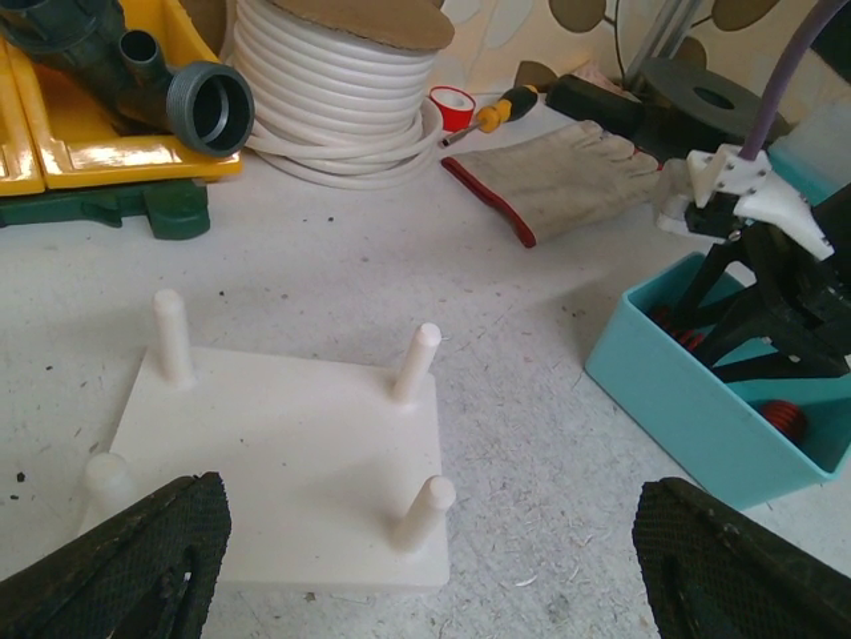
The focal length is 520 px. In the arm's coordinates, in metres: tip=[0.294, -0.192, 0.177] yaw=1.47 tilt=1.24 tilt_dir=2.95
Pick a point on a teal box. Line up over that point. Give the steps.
Teal box: at (705, 420)
Where the gripper would land: below the picture
Gap right in the picture ≈ 0.190 m
Gap up in the picture ≈ 0.129 m
Picture right, in the arm's axes = (cos(yaw), sin(yaw)) = (cos(1.47), sin(1.47)) = (0.101, 0.995)
Picture up, in the arm's axes = (-sin(yaw), cos(yaw)) = (-0.995, 0.101)
Move = gap right · picture right + gap up · picture up = 0.190 · (0.101, 0.995) + 0.129 · (-0.995, 0.101) = (-0.109, 0.202) m
Goal = tip + move = (0.294, -0.192) + (-0.109, 0.202) = (0.185, 0.010) m
Length of the move = √((-0.109)² + 0.202²) = 0.230 m
Lined up before the move (within 0.02 m)? 0.230 ≥ 0.02, so no
